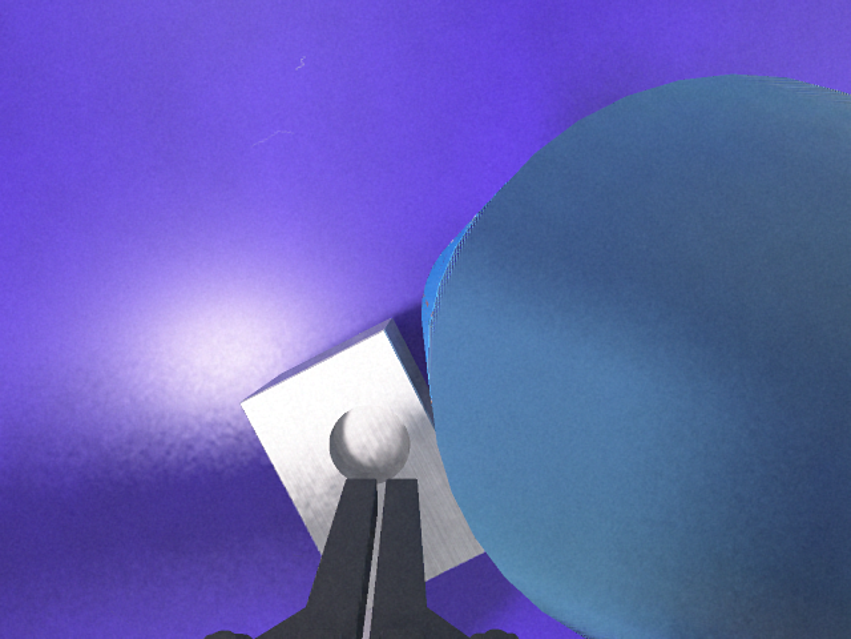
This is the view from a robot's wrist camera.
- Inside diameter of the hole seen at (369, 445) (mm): 22
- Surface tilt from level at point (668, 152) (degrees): 64
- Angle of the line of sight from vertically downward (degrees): 4
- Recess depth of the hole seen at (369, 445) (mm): 10
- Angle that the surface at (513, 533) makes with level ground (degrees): 64
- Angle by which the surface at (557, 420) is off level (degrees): 64
